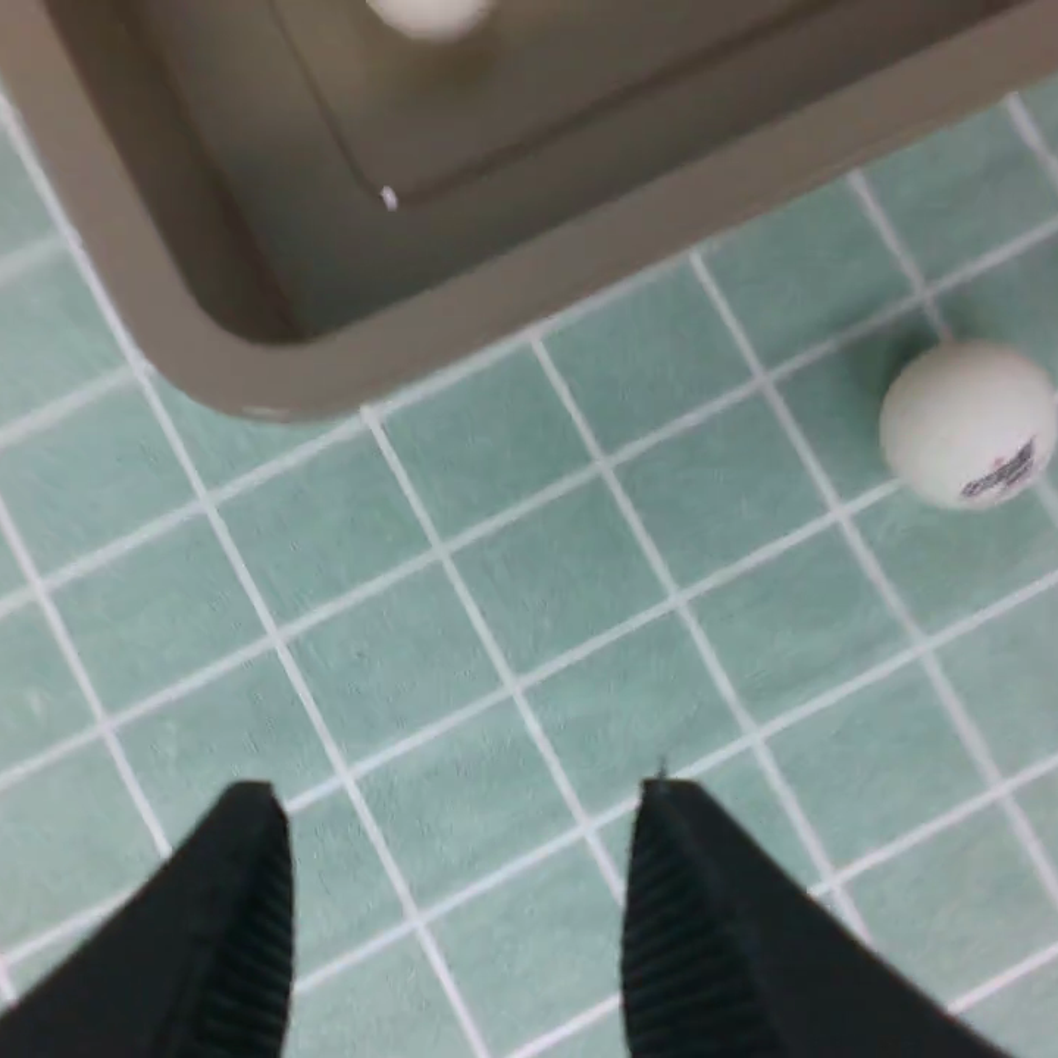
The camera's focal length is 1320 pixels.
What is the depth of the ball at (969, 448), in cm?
31.0
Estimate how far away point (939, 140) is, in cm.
35.6
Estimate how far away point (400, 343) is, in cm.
25.6
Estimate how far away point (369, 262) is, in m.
0.353
